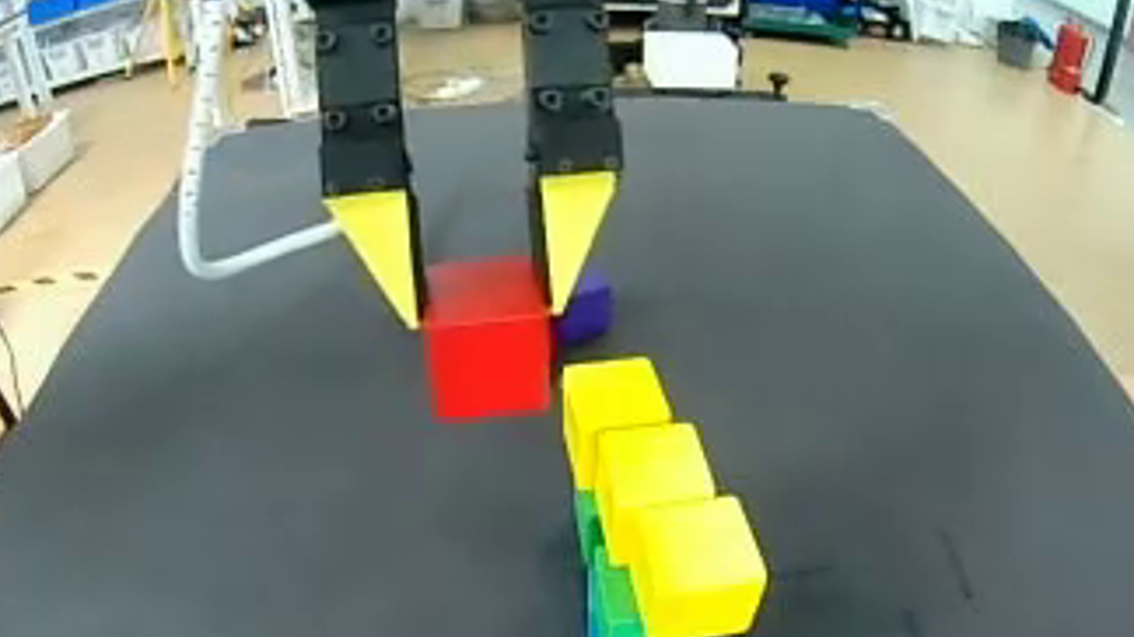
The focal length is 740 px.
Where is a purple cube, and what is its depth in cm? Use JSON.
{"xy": [589, 320], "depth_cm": 39.3}
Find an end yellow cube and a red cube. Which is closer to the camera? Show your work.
End yellow cube: pixel (603, 393), depth ≈ 24.1 cm
Red cube: pixel (488, 330), depth ≈ 18.0 cm
Depths: 18.0 < 24.1
Closer to the camera: red cube
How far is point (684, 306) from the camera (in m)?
0.42
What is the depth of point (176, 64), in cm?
327.9
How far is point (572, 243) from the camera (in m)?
0.18
